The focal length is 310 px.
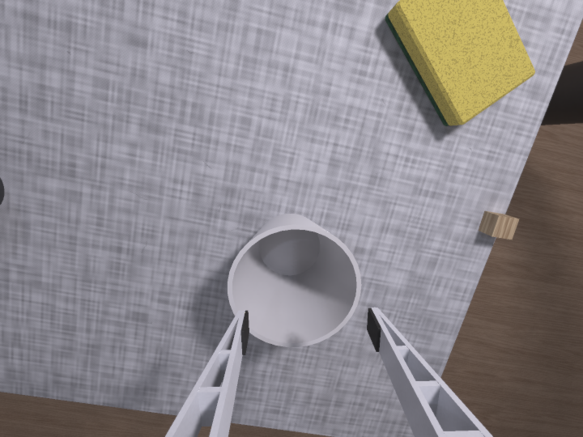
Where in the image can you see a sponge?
[461,53]

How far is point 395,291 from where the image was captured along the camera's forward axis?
29.5 cm

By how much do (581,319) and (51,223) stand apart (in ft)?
4.766

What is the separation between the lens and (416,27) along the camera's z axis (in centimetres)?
21.7

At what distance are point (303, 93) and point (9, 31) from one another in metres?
0.221

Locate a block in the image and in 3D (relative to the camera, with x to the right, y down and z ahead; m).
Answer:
(498, 225), at (0.176, 0.006, 0.263)

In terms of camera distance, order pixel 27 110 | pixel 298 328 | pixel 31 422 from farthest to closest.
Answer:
pixel 31 422 > pixel 27 110 > pixel 298 328

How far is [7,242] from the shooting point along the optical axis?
0.266 meters

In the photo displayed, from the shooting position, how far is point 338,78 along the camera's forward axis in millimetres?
246

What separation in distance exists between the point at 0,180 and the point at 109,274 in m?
0.113

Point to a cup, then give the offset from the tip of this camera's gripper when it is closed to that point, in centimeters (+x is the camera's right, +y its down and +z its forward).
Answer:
(295, 282), offset (-0.4, 1.0, 13.0)

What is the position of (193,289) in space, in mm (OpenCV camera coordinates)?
(-90, 65, 285)

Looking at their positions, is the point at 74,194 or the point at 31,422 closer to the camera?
the point at 74,194

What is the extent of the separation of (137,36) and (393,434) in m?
0.449

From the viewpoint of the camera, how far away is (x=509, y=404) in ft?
3.665

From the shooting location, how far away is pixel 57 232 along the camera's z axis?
0.266 meters

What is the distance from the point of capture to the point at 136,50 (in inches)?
9.24

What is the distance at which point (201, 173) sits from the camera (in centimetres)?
26.0

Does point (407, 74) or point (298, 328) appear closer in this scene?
point (298, 328)

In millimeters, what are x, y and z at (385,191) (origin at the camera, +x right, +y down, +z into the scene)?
(82, -24, 271)
